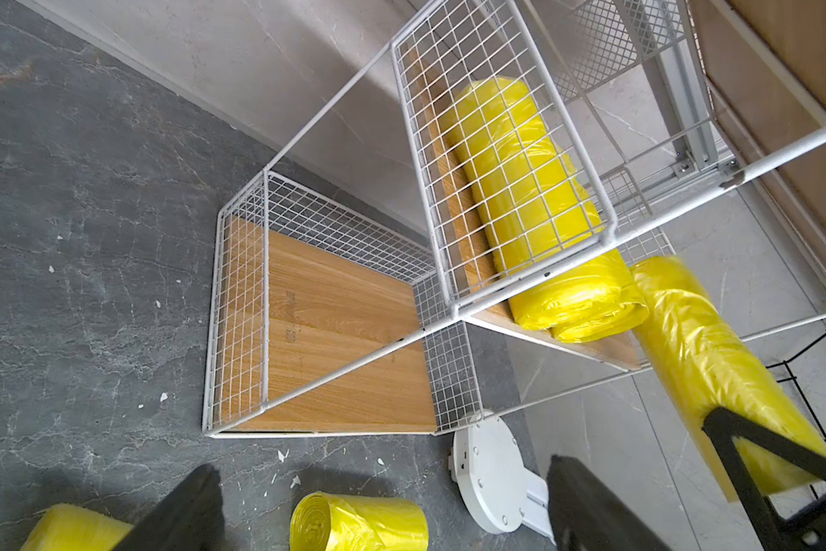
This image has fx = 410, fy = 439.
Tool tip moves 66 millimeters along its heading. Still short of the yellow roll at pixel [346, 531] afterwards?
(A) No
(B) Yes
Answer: B
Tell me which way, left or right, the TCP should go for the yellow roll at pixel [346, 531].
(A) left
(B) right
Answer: A
